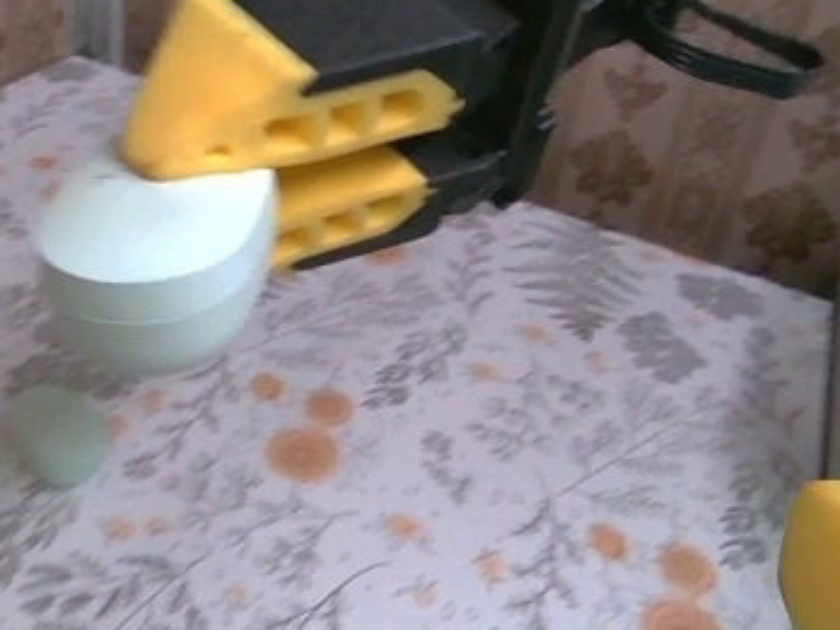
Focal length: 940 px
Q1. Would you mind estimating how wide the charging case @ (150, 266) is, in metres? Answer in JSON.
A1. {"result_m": 0.041}

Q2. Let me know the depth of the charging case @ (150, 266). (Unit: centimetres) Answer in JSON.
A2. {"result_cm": 15.6}

